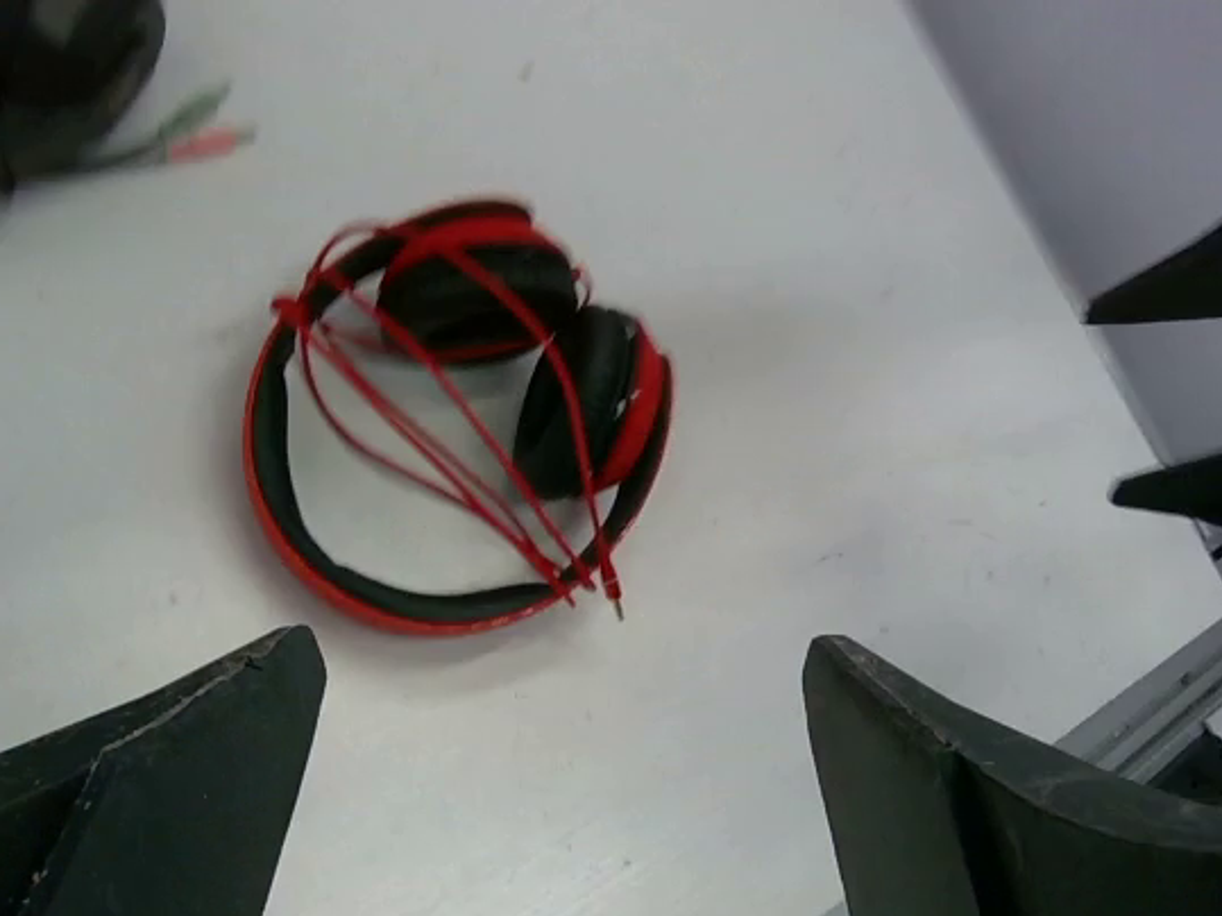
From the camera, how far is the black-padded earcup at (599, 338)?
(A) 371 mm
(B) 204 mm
A
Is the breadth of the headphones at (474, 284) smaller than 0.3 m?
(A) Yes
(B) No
A
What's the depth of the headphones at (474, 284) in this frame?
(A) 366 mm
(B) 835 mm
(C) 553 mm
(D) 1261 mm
A
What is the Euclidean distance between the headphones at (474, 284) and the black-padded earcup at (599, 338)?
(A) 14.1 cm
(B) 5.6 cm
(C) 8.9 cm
B
